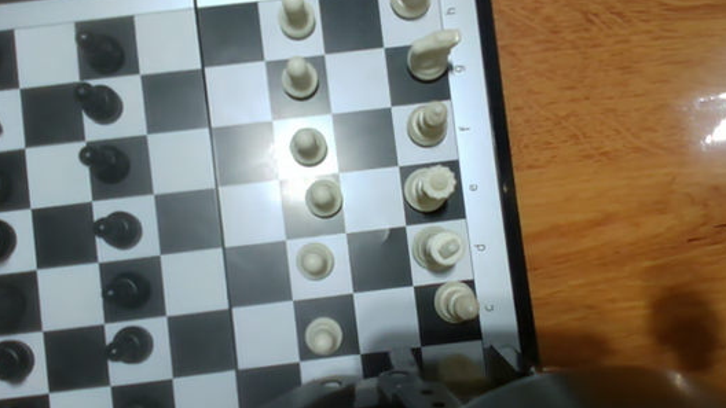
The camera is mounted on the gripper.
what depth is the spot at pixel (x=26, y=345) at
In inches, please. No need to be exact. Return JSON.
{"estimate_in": 9}
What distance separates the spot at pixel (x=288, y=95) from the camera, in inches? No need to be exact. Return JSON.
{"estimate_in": 9}
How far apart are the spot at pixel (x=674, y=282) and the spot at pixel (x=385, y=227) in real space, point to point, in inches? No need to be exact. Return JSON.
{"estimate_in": 5}
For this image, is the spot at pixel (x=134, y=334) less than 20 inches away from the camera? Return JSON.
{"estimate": true}
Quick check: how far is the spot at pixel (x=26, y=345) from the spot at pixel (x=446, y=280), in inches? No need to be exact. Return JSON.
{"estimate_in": 6}
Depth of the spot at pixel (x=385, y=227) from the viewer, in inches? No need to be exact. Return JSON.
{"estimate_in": 9}
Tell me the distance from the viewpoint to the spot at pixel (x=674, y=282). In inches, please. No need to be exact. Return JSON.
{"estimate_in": 10}
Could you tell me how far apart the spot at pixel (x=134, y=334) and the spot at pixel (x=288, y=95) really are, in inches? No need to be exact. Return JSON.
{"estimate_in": 4}
